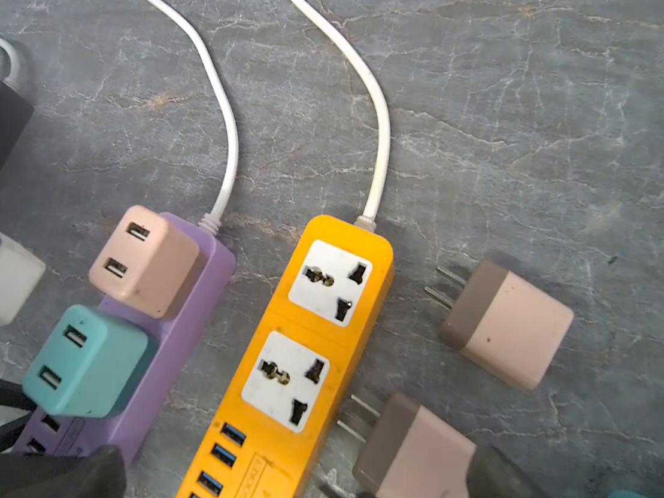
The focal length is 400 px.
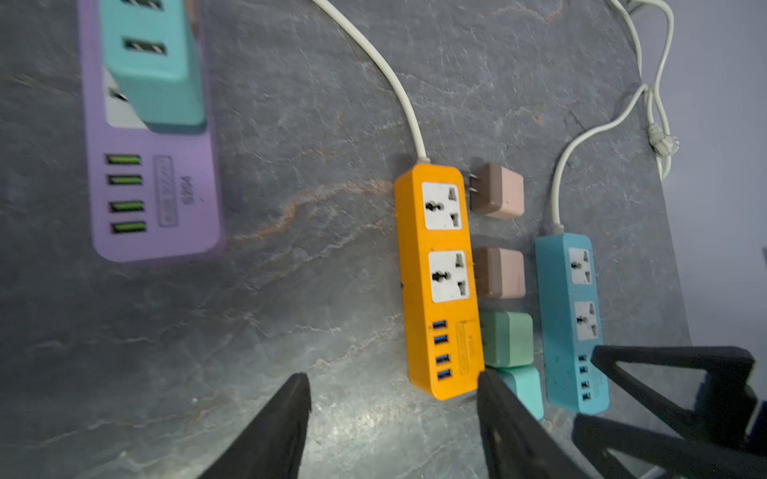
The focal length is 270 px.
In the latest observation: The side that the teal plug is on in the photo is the right.
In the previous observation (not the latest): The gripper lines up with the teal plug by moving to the left.
